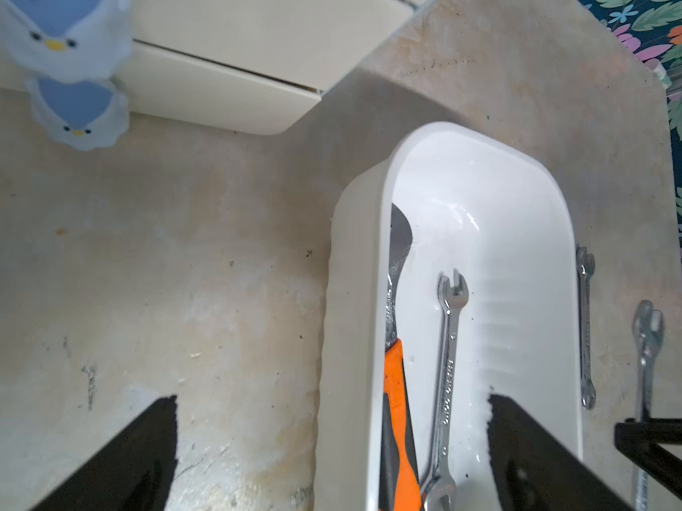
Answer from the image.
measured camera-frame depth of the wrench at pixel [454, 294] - 24.4 centimetres
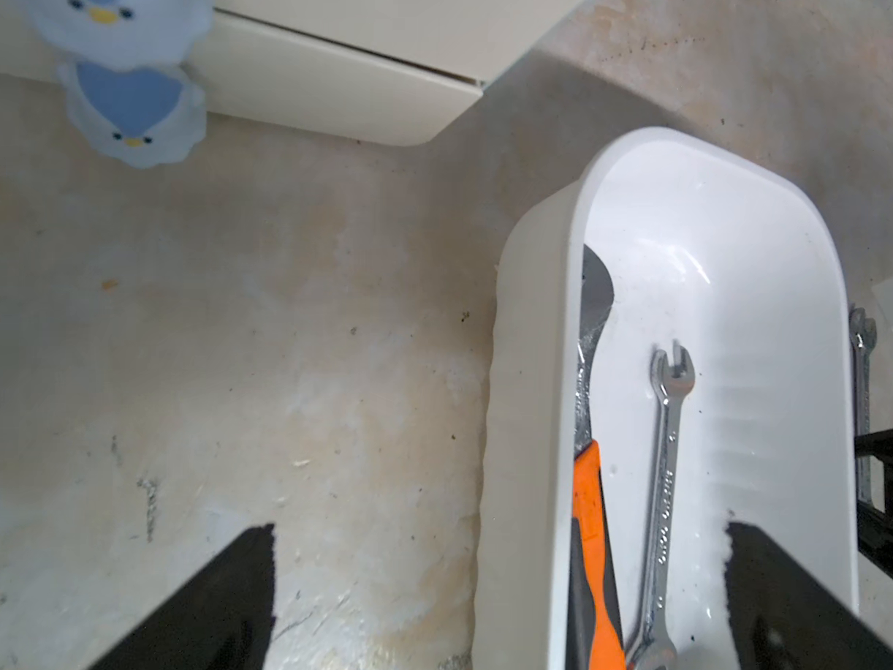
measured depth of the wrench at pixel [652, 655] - 21.3 centimetres
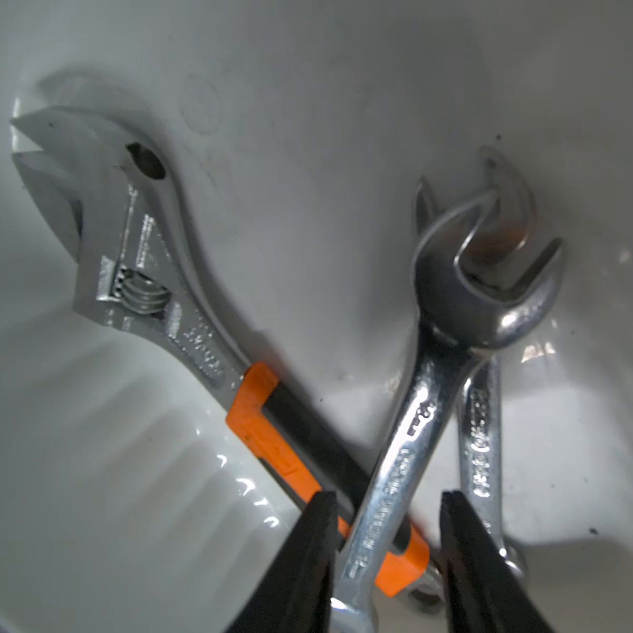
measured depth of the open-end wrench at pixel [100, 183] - 8.7 centimetres
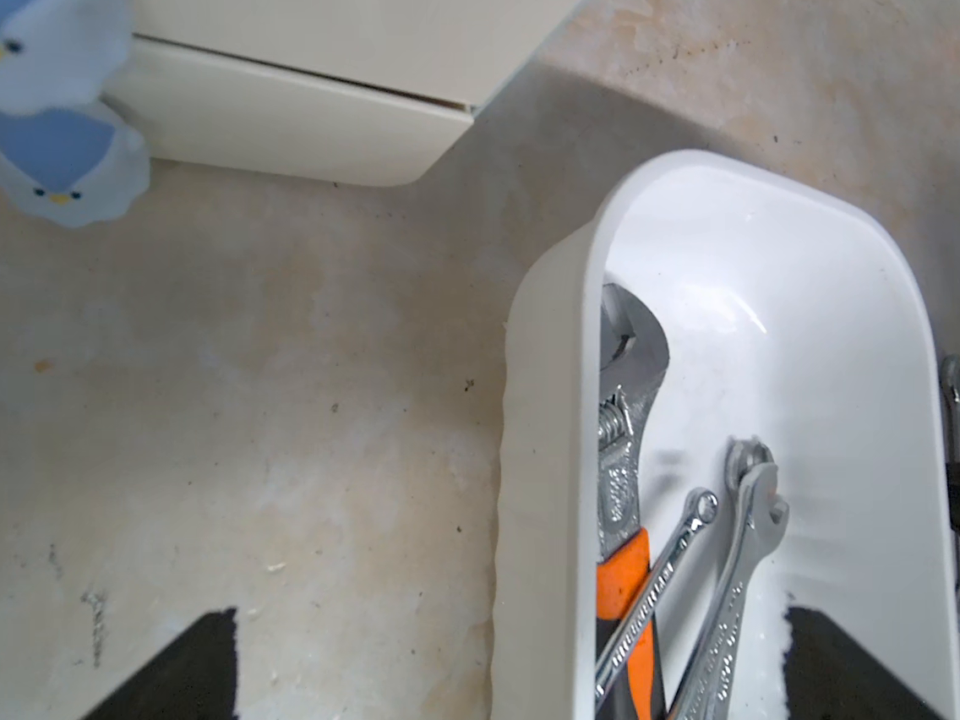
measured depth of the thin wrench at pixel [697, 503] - 20.6 centimetres
